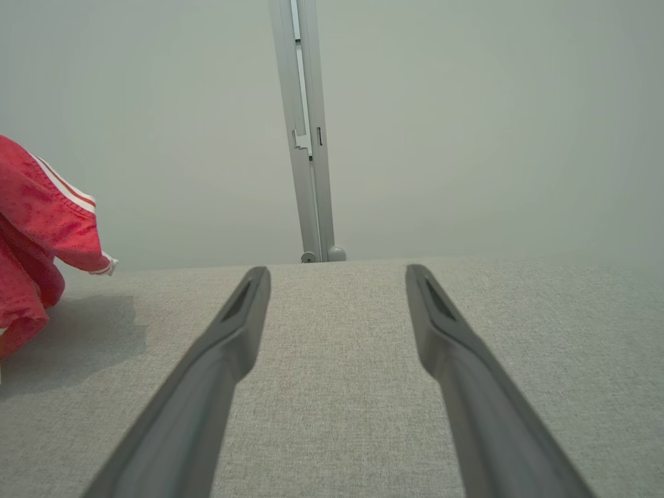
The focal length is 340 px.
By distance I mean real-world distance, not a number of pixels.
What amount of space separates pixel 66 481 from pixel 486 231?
746 millimetres

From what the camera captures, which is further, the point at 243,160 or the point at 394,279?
the point at 243,160

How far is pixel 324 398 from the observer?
0.247 m

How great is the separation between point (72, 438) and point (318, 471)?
0.573ft

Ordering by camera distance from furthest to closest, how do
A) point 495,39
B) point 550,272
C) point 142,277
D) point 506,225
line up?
point 506,225, point 495,39, point 142,277, point 550,272

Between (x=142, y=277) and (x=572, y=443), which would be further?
(x=142, y=277)

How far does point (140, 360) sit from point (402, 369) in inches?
8.82

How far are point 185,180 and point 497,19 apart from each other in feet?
2.138

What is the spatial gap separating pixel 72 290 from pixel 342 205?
1.614 ft

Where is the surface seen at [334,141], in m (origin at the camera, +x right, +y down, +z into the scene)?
(0.005, -0.212, 0.674)

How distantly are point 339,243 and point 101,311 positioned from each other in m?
0.490

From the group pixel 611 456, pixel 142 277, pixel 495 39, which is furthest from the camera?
pixel 495 39

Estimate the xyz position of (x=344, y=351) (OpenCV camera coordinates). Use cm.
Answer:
(1.0, 8.6, 28.7)

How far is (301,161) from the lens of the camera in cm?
68.8

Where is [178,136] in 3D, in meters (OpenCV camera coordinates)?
(-0.306, -0.225, 0.672)

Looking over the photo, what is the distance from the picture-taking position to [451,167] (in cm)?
67.9

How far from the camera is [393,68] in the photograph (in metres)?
0.610

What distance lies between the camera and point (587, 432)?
0.213 metres

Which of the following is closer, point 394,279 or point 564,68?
point 394,279

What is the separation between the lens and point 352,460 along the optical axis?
0.207 m

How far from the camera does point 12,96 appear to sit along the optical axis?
25.55 inches

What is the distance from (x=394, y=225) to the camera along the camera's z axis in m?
0.741

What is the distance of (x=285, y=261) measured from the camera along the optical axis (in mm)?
782
